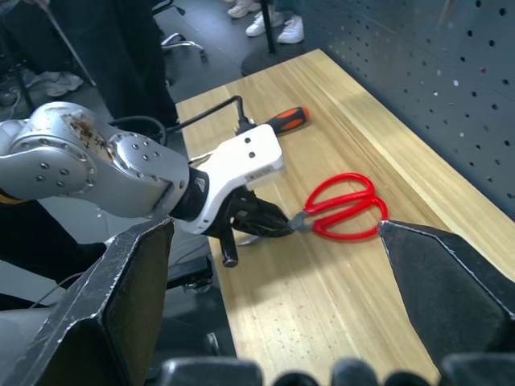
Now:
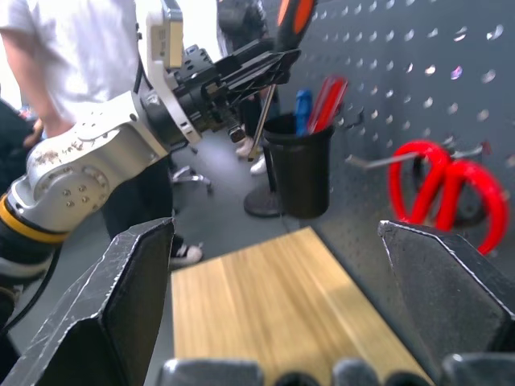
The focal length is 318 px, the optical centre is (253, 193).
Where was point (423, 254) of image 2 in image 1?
on the gripper
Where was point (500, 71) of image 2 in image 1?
out of view
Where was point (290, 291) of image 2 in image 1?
[301, 104]
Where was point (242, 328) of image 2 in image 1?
hidden
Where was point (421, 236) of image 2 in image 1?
on the gripper
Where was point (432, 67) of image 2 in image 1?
out of view
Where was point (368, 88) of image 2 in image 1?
out of view
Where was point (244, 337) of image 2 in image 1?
hidden
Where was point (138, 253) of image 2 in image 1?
on the gripper
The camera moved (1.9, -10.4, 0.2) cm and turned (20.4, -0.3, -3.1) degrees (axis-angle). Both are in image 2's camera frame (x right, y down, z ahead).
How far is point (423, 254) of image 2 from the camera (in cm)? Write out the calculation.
Same point in image 1: it moves with the camera, so can't triangulate
Estimated depth: about 8.2 cm
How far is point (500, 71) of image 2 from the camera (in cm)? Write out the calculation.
Same point in image 1: out of view, so can't triangulate
Estimated depth: about 19.2 cm
